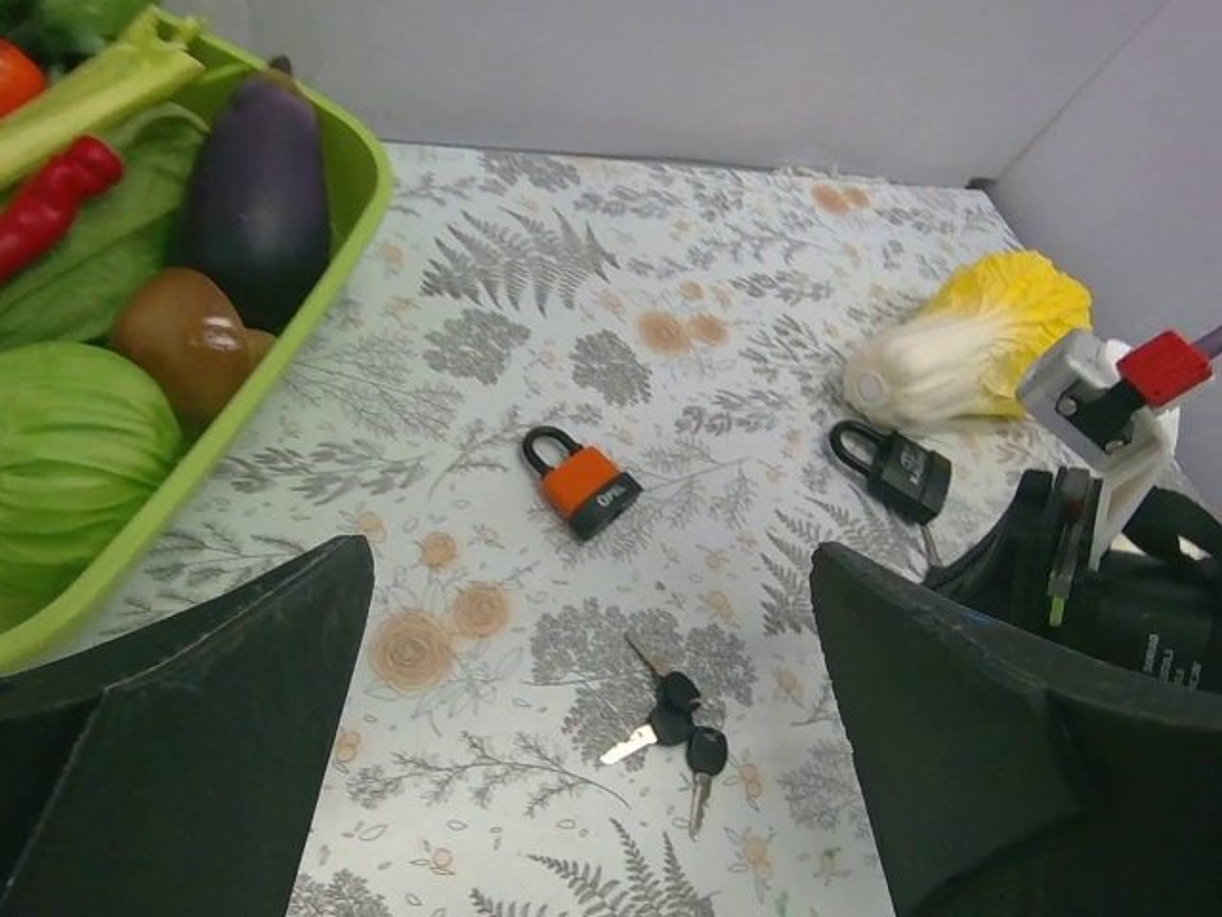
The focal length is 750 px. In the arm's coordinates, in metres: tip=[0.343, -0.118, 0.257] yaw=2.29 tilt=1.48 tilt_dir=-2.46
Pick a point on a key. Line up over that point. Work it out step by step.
Key: pixel (707, 746)
Where the gripper would land: (401, 785)
Offset right in the picture ≈ 0.153 m
Offset up in the picture ≈ 0.030 m
Picture right, in the arm's axes = (cos(yaw), sin(yaw)) = (cos(2.29), sin(2.29)) = (-0.659, 0.752)
Picture up, in the arm's axes = (-sin(yaw), cos(yaw)) = (-0.752, -0.659)
Move = offset right · picture right + offset up · picture up = 0.153 · (-0.659, 0.752) + 0.030 · (-0.752, -0.659) = (-0.123, 0.095) m
Target = tip + move = (0.343, -0.118) + (-0.123, 0.095) = (0.220, -0.023) m
Distance to move = √((-0.123)² + 0.095²) = 0.155 m
Already lined up (within 0.02 m)? 0.155 ≥ 0.02, so no
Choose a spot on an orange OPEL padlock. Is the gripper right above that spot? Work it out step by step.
Orange OPEL padlock: pixel (587, 488)
Where the gripper would land: (401, 785)
Offset right in the picture ≈ 0.076 m
Offset up in the picture ≈ 0.158 m
Picture right, in the arm's axes = (cos(yaw), sin(yaw)) = (cos(2.29), sin(2.29)) = (-0.659, 0.752)
Picture up, in the arm's axes = (-sin(yaw), cos(yaw)) = (-0.752, -0.659)
Move = offset right · picture right + offset up · picture up = 0.076 · (-0.659, 0.752) + 0.158 · (-0.752, -0.659) = (-0.169, -0.047) m
Target = tip + move = (0.343, -0.118) + (-0.169, -0.047) = (0.174, -0.165) m
Distance to move = √((-0.169)² + (-0.047)²) = 0.175 m
Lined up (within 0.02 m)? 0.175 ≥ 0.02, so no
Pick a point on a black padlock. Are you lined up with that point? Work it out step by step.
Black padlock: pixel (905, 472)
Where the gripper would land: (401, 785)
Offset right in the picture ≈ 0.307 m
Offset up in the picture ≈ 0.220 m
Picture right, in the arm's axes = (cos(yaw), sin(yaw)) = (cos(2.29), sin(2.29)) = (-0.659, 0.752)
Picture up, in the arm's axes = (-sin(yaw), cos(yaw)) = (-0.752, -0.659)
Move = offset right · picture right + offset up · picture up = 0.307 · (-0.659, 0.752) + 0.220 · (-0.752, -0.659) = (-0.368, 0.086) m
Target = tip + move = (0.343, -0.118) + (-0.368, 0.086) = (-0.025, -0.032) m
Distance to move = √((-0.368)² + 0.086²) = 0.378 m
Lined up (within 0.02 m)? 0.378 ≥ 0.02, so no
